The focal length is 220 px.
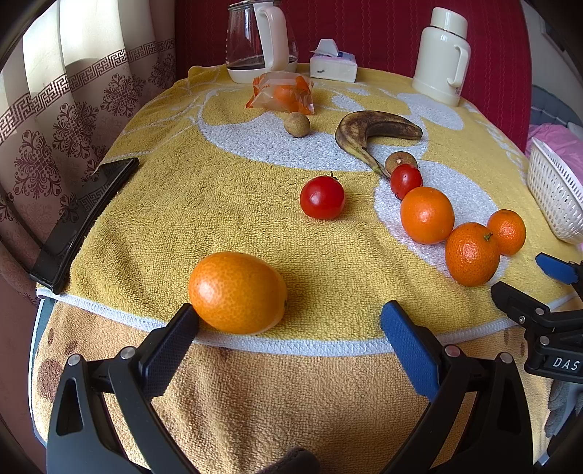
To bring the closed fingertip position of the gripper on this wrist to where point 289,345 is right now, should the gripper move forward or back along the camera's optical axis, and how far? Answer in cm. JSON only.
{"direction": "back", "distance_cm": 3.1}

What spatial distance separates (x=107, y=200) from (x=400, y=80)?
1.995ft

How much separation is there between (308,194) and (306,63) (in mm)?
498

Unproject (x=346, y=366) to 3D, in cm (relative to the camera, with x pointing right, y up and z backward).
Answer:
(2.8, -6.1, -9.4)

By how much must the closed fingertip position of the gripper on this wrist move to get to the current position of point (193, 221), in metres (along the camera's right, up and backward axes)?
(-0.065, 0.048, -0.013)

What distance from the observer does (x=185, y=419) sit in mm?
73

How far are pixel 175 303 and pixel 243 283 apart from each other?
5.6 centimetres

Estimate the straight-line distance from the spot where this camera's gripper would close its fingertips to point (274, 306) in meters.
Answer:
0.042

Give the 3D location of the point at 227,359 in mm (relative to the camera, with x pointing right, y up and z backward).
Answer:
(-30, -59, -97)

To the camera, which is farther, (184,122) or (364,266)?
(184,122)

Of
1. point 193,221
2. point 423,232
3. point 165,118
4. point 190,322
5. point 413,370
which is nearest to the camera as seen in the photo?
point 413,370

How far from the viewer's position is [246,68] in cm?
33.1

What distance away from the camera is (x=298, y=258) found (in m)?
0.127

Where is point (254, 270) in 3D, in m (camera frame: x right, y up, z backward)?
(-0.014, -0.012, -0.090)

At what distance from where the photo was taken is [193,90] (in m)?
0.341

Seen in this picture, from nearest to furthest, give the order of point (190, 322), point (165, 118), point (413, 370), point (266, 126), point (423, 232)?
point (413, 370) < point (190, 322) < point (423, 232) < point (266, 126) < point (165, 118)

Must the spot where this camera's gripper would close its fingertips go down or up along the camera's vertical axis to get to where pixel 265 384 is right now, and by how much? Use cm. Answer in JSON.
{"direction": "down", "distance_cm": 3.3}

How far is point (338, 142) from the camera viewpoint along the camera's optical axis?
7.46 inches

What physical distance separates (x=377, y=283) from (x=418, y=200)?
0.185ft

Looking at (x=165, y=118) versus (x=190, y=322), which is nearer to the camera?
(x=190, y=322)

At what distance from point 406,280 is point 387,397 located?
0.218 ft

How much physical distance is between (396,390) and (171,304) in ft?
0.420

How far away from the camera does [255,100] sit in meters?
0.227

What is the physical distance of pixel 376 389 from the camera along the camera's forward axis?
0.085m

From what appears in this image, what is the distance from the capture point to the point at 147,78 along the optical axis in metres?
0.493

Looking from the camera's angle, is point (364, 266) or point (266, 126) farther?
point (266, 126)

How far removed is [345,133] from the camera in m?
0.182
